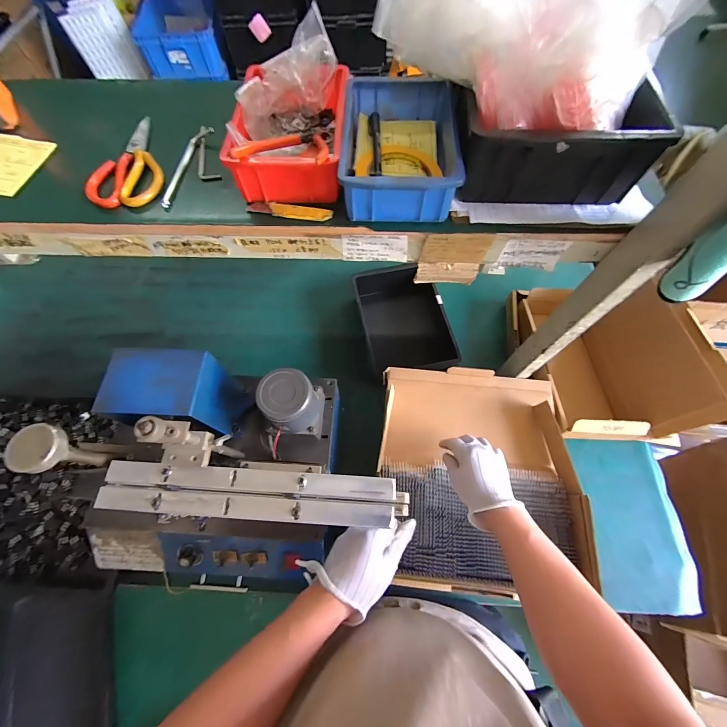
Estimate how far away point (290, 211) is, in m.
0.392
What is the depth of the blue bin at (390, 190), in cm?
39.6
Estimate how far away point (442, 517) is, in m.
0.543
